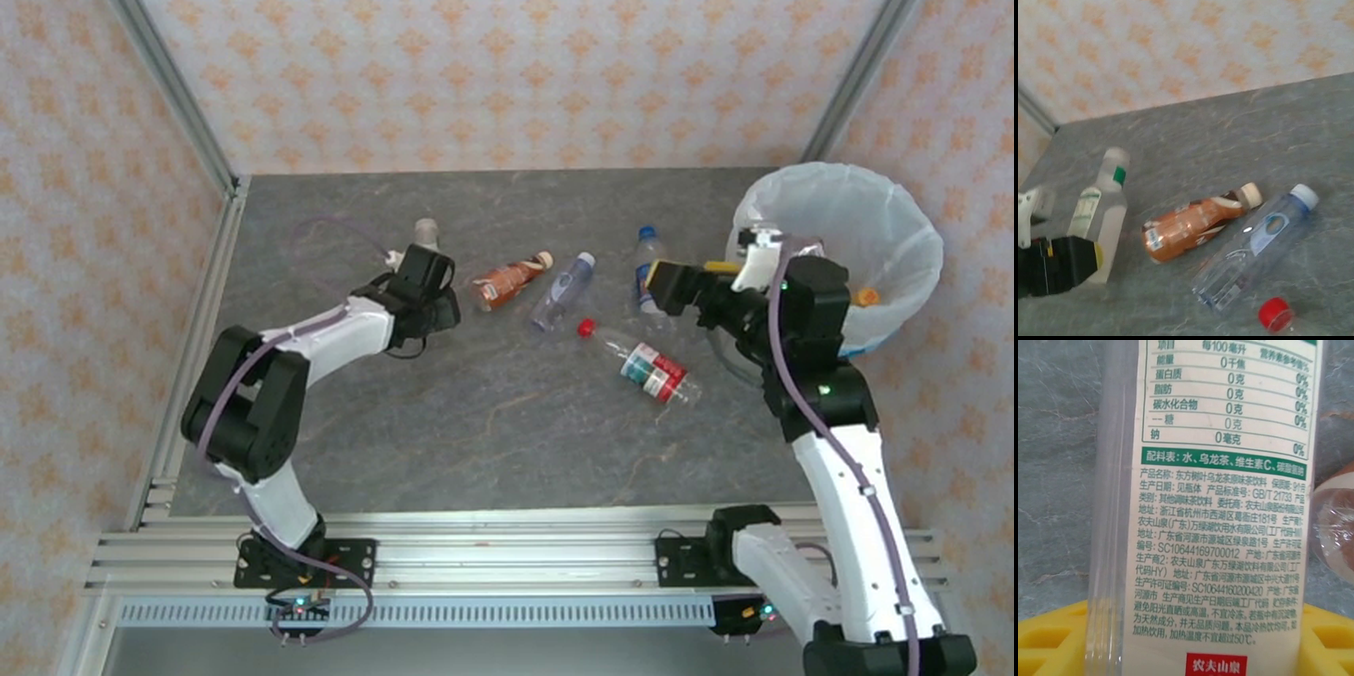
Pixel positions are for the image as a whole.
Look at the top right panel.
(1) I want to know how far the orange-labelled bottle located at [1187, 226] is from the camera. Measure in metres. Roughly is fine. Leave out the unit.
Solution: 0.46
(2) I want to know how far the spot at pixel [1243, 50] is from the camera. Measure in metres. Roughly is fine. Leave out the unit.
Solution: 0.62
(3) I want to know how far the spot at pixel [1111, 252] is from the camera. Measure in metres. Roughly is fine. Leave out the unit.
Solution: 0.50
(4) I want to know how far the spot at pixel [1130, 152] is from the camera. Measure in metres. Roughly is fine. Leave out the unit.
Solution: 0.72
